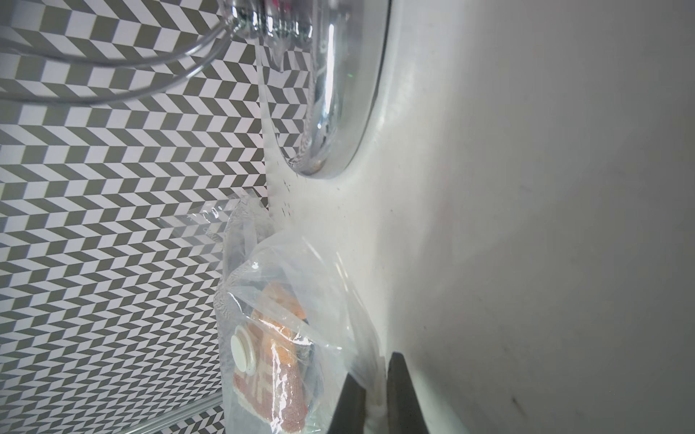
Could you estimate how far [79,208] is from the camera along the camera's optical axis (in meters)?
0.378

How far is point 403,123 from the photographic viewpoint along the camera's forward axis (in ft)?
0.270

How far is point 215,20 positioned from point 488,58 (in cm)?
41.0

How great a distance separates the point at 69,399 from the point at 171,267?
1.392 ft

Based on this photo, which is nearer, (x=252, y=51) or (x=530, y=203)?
(x=530, y=203)

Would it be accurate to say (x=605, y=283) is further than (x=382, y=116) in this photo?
No

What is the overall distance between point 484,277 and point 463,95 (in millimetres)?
43

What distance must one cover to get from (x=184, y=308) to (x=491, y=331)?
27.69 inches

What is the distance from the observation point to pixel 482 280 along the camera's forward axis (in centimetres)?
6.4

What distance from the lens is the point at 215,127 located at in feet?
1.325

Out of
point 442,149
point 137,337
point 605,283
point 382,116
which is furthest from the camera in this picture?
point 137,337

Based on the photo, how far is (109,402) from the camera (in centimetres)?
64.2

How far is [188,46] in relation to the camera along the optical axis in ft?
1.084

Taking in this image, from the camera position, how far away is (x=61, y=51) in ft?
0.925

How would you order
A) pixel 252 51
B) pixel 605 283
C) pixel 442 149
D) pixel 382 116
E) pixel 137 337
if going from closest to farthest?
1. pixel 605 283
2. pixel 442 149
3. pixel 382 116
4. pixel 252 51
5. pixel 137 337

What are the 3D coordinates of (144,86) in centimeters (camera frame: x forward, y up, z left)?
(33.2, 16.9, 27.9)

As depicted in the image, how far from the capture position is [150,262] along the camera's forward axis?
484 millimetres

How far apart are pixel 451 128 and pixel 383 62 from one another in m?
0.038

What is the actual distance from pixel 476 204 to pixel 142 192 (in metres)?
0.513

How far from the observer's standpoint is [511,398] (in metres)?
0.061

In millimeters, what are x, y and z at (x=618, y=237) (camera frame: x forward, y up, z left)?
(40, -3, -44)

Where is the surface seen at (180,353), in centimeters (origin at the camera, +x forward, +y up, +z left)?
(66.7, -34.4, 46.4)
